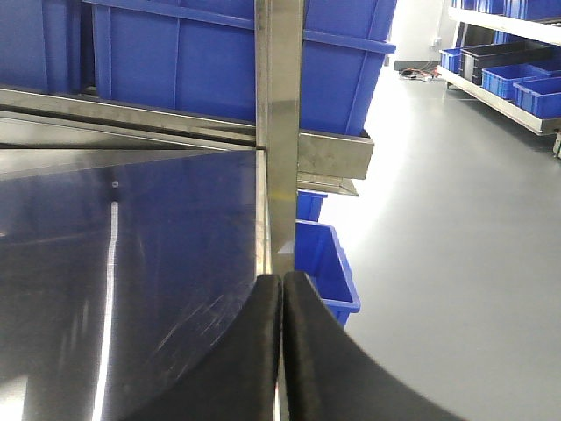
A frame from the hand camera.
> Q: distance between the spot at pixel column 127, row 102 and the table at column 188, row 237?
Best guess: 38.3 cm.
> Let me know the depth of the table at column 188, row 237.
Somewhere near 42.8 cm.
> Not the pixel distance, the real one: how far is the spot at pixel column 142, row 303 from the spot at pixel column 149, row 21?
roughly 47.9 cm
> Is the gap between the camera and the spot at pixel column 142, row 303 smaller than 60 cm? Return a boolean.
True
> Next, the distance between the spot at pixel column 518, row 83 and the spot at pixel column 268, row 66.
approx 296.0 cm
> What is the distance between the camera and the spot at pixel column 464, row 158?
It's roughly 275.6 cm from the lens.
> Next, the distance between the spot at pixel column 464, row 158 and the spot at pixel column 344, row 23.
233.7 cm or so.
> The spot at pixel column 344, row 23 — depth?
That's 67.1 cm.
